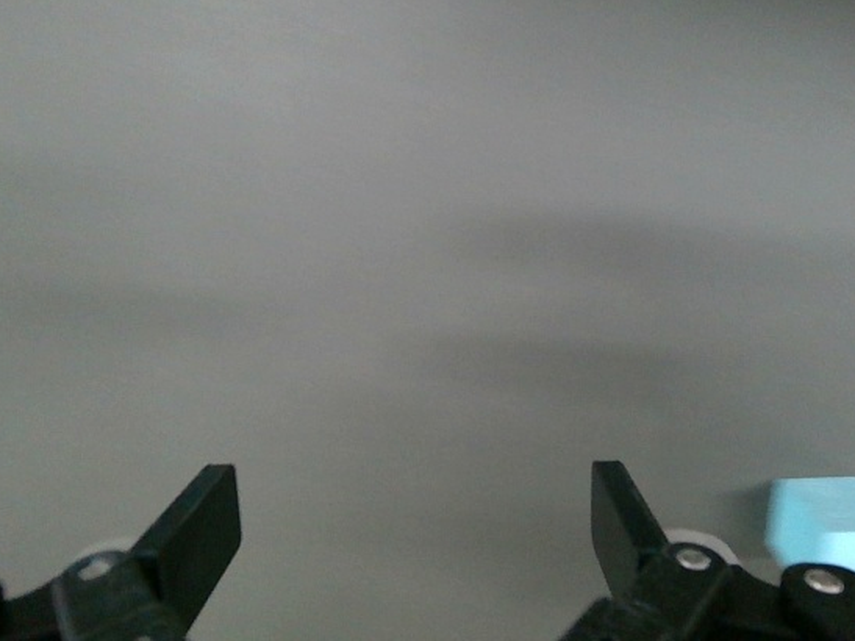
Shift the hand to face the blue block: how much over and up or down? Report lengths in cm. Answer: The planar move that aligns the end effector with the blue block is 25.7 centimeters right and 12.0 centimeters down.
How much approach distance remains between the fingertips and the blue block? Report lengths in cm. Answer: The remaining forward travel before the fingers are even with the blue block is 22.1 centimeters.
